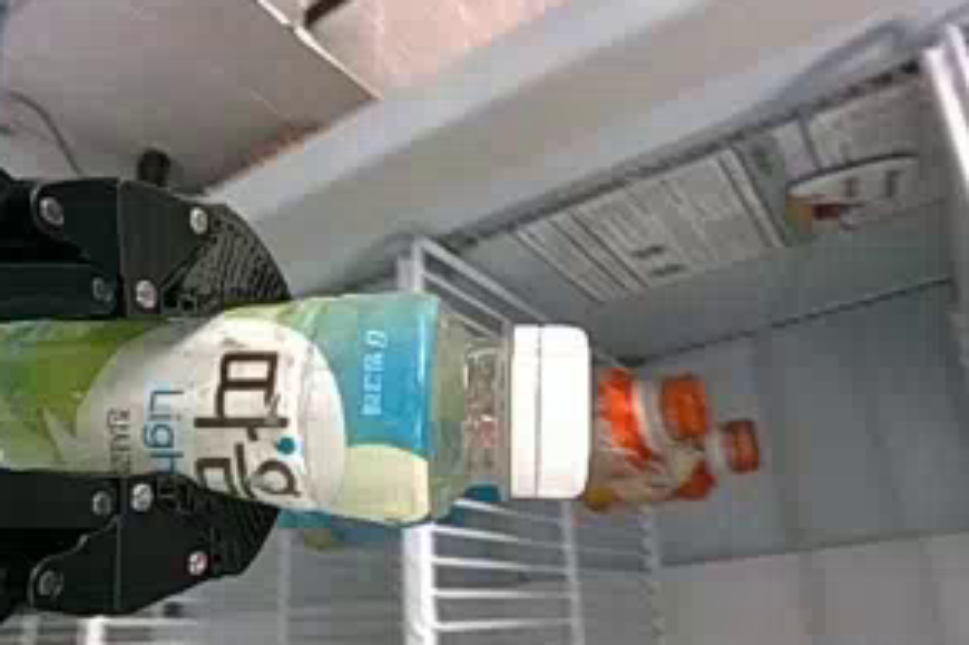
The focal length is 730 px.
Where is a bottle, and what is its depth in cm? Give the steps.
Pixel: (335, 402)
Edges: (250, 309), (250, 496)
Apparent span = 496 - 309 = 187 px
Real span: about 3.9 cm
Distance = focal length * real span / apparent span = 730 * 3.9 / 187 = 15.2 cm
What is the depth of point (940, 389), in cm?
57.2
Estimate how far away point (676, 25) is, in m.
0.31
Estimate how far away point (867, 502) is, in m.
0.58
